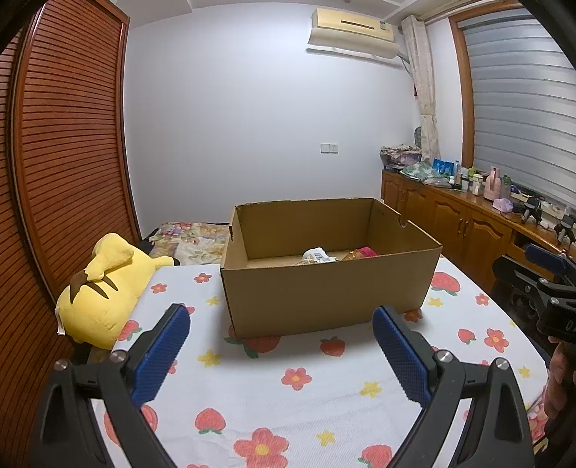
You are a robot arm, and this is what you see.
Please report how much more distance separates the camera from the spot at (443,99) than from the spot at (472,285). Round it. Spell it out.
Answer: one hundred sixteen centimetres
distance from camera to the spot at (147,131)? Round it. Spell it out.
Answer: one hundred seventy-two centimetres
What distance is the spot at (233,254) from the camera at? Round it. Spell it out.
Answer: thirty-four centimetres
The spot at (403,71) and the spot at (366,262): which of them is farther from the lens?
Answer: the spot at (403,71)
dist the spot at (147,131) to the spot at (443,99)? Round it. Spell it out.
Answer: two hundred seventy-three centimetres
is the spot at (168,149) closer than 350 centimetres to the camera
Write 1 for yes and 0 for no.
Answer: 1
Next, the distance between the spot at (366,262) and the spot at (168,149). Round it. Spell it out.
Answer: two hundred twelve centimetres
